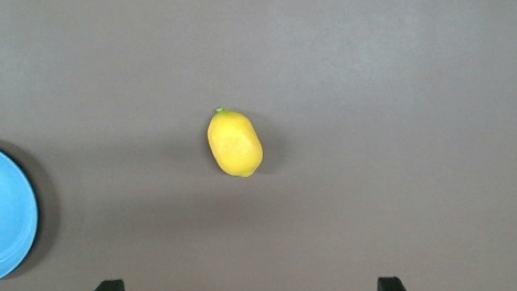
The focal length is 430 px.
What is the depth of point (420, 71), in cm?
55.8
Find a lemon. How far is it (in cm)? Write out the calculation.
Position in the image: (232, 137)
Edges: (218, 110), (250, 175)
Span in the image = √((250 − 218)² + (175 − 110)²) = 72 px
True span ≈ 9.0 cm
Distance = focal length × true span ÷ span in the image = 430 × 9.0 ÷ 72 = 53.8 cm
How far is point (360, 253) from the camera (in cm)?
58.1
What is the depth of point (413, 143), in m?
0.567
